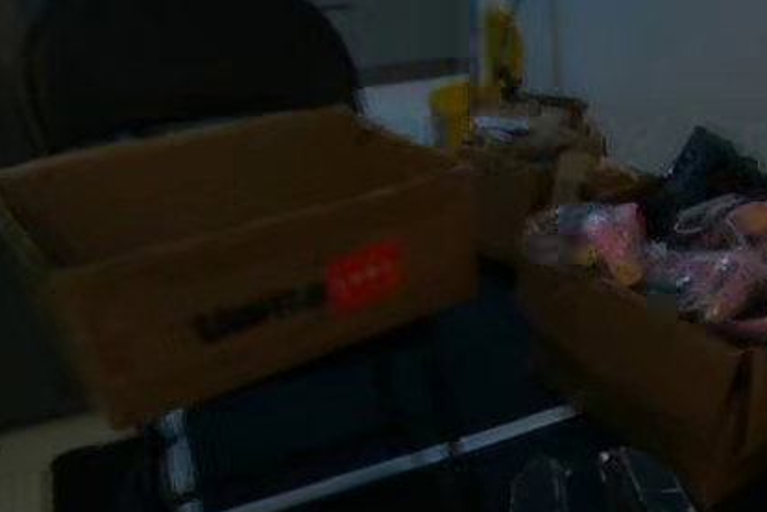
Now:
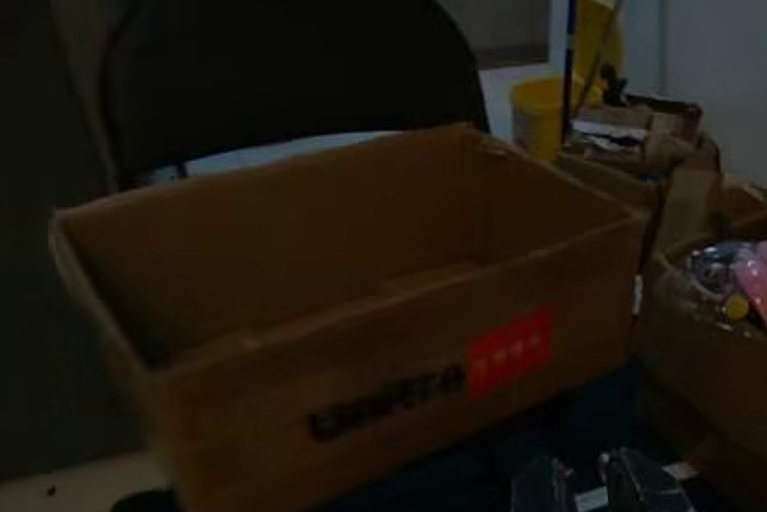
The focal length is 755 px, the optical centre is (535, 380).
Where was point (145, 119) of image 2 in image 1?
[65, 103]
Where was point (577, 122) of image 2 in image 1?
[478, 118]
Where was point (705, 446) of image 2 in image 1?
[578, 385]
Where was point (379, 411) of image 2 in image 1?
[254, 319]
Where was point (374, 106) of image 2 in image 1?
[265, 91]
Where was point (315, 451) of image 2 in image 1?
[201, 351]
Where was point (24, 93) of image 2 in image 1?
out of view
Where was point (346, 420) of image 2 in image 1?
[226, 325]
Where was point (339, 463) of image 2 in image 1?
[223, 363]
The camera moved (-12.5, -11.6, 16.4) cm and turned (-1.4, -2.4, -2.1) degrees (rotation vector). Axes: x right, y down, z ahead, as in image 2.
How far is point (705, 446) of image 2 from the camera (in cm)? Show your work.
Match in image 1: (578, 385)
Lens distortion: small
Corrected for the turn = (578, 385) rotated by (1.4, 2.4, 2.1) degrees = (610, 369)
Parallax in x = 610 - 705 = -95 px
Pixels from centre = 610 - 535 = 75 px
Depth = (focal length · move right - pixels from centre · move ahead) / parallax = (755 · (-12.5) - 75 · 16.4) / (-95) = (-9437.5 - 1230) / (-95) = -10667.5 / (-95) = 112.3 cm
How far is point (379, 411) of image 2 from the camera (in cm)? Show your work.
Match in image 1: (254, 319)
Lens distortion: small
Corrected for the turn = (254, 319) rotated by (1.4, 2.4, 2.1) degrees = (292, 292)
Parallax in y = 292 - 411 = -119 px
Pixels from centre = 292 - 380 = -88 px
Depth = (focal length · move down - pixels from centre · move ahead) / parallax = (755 · (-11.6) - (-88) · 16.4) / (-119) = (-8758 - (-1443.2)) / (-119) = -7314.8 / (-119) = 61.5 cm
